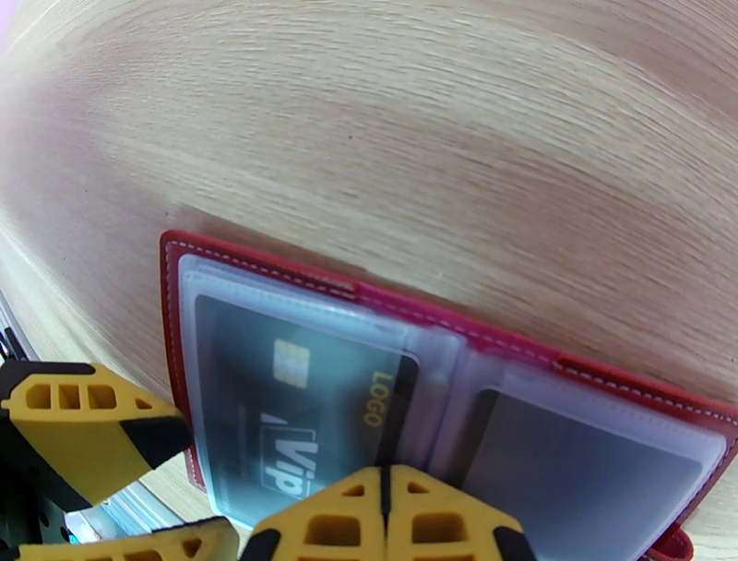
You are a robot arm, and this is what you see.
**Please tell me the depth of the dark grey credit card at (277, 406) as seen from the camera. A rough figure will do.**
The dark grey credit card at (277, 406) sits about 9 cm away.

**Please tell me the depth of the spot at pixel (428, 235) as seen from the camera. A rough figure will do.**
The spot at pixel (428, 235) sits about 7 cm away.

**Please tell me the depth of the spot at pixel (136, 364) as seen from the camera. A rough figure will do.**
The spot at pixel (136, 364) sits about 13 cm away.

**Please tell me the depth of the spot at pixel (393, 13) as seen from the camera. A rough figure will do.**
The spot at pixel (393, 13) sits about 6 cm away.

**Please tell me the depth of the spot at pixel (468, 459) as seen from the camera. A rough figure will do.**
The spot at pixel (468, 459) sits about 8 cm away.

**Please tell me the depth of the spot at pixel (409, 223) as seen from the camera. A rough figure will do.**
The spot at pixel (409, 223) sits about 8 cm away.

